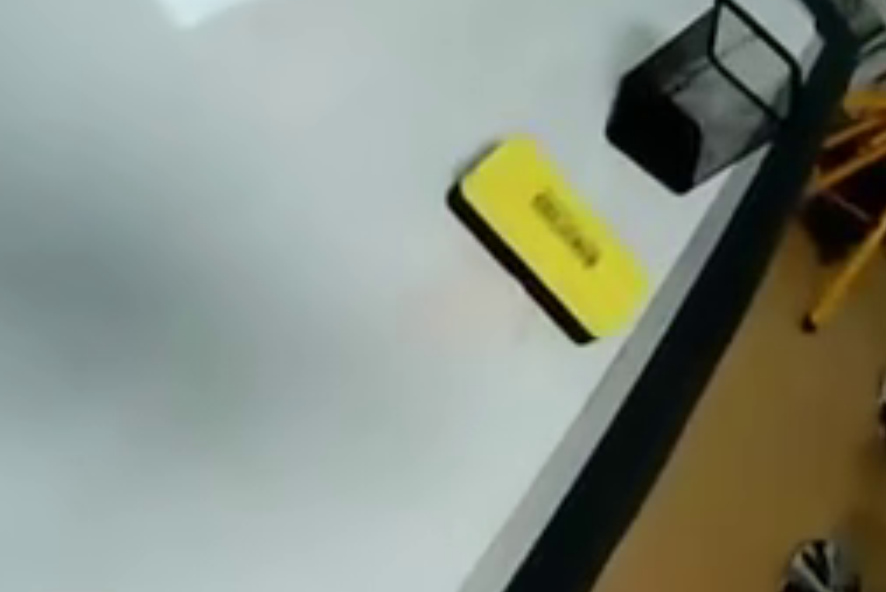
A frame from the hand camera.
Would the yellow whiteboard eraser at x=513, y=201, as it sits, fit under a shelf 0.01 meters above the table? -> no
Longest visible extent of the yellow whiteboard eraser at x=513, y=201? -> ~0.111 meters
